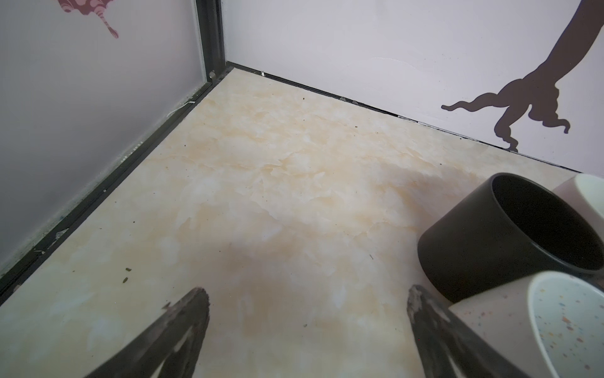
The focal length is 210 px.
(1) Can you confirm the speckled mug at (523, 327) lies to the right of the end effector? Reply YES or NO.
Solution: YES
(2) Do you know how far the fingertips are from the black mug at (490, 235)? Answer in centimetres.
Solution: Around 15.0 cm
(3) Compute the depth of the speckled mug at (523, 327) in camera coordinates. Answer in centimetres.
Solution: Around 10.7 cm
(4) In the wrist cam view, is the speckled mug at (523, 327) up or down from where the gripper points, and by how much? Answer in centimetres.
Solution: Down: 2.3 cm
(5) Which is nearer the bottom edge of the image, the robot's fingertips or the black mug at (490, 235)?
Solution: The robot's fingertips
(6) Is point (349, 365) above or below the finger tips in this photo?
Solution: Below
